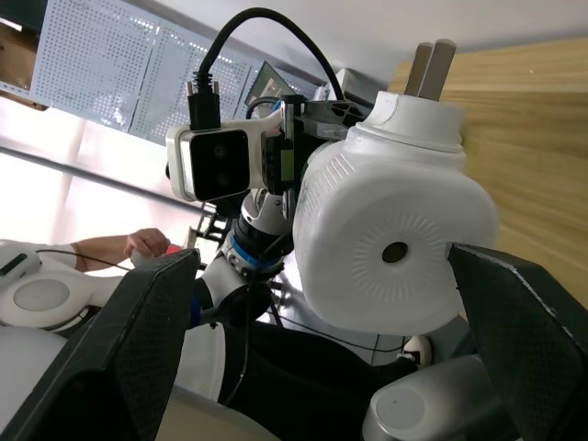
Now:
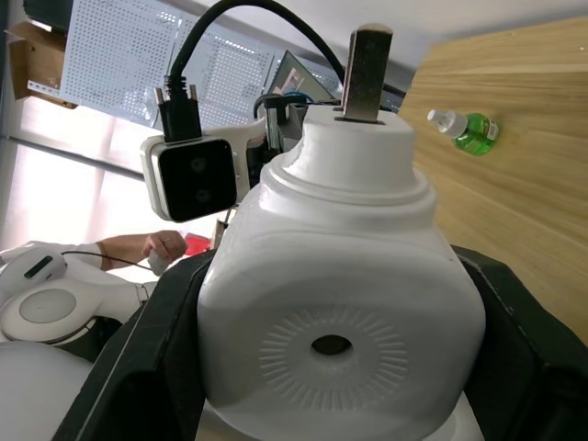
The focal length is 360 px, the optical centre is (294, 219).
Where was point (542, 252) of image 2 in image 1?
[499, 247]
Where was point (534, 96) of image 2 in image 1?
[491, 111]
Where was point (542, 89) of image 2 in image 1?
[498, 105]
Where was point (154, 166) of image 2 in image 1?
moved
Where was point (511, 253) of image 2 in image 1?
hidden
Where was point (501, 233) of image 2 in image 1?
hidden
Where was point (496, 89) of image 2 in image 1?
[459, 104]
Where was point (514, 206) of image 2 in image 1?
hidden
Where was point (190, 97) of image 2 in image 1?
moved
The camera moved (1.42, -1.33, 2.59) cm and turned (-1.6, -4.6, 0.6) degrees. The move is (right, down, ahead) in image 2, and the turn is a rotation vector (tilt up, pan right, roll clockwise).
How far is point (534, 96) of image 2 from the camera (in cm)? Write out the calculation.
In image 1: (491, 111)
Lens distortion: small
Corrected for the turn = (491, 111) rotated by (1.6, 4.6, -0.6) degrees = (531, 92)
Shift in y = 92 − 96 = -4 px, too small to triangulate
Depth by eye ≈ 38.1 cm
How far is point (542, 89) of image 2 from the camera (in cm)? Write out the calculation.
In image 1: (498, 105)
Lens distortion: small
Corrected for the turn = (498, 105) rotated by (1.6, 4.6, -0.6) degrees = (539, 85)
Shift in y = 85 − 89 = -4 px, too small to triangulate
Depth by eye ≈ 37.4 cm
